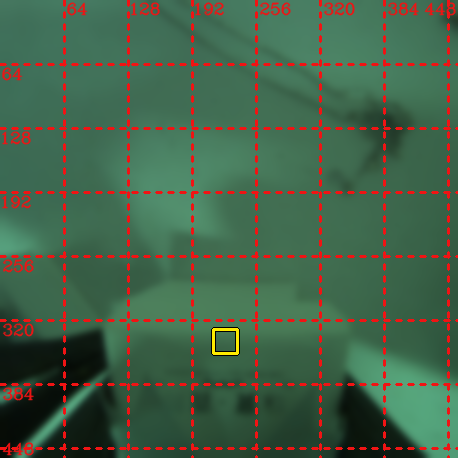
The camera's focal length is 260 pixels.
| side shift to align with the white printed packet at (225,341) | 0.1 centimetres to the left |
